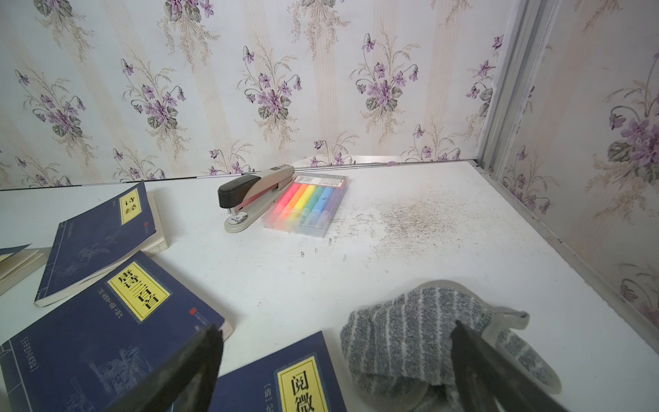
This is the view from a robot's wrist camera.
To center on the striped grey cloth at [402, 331], the arm must translate right.
The along-axis distance from the fingertips to the striped grey cloth at [402, 331] works out to five centimetres.
Along where the gripper points, the separation between its tips and the stapler at [250, 194] is twenty-six centimetres.
